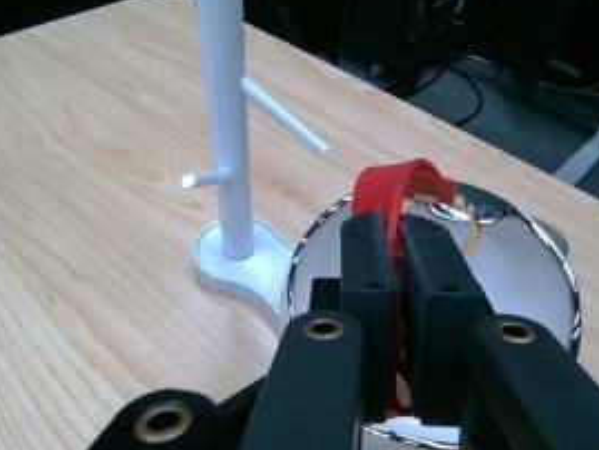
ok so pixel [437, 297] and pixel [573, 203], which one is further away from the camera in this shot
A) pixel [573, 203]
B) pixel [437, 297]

A)

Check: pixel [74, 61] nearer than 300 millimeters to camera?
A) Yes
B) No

B)

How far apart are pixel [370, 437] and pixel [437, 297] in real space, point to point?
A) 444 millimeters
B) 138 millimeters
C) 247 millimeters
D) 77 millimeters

B)

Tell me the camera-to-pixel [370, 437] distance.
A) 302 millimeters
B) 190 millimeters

B)

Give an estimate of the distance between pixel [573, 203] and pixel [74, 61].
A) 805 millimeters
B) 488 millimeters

B)

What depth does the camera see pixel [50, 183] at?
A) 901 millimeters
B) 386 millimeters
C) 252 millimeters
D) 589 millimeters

B)

